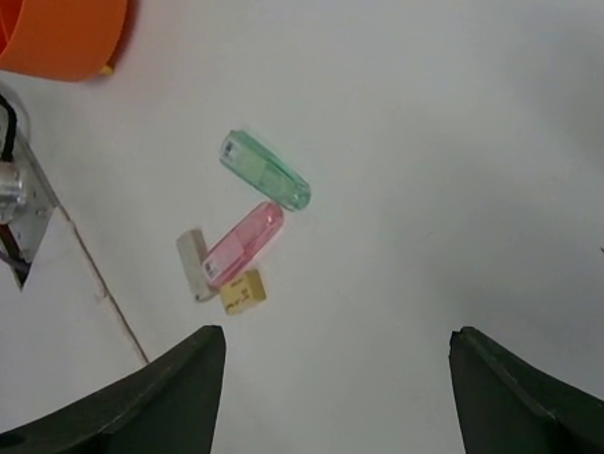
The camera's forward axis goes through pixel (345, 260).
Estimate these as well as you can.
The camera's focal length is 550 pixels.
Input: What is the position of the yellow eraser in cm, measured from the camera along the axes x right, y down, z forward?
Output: (-7.3, 2.4, 38.4)
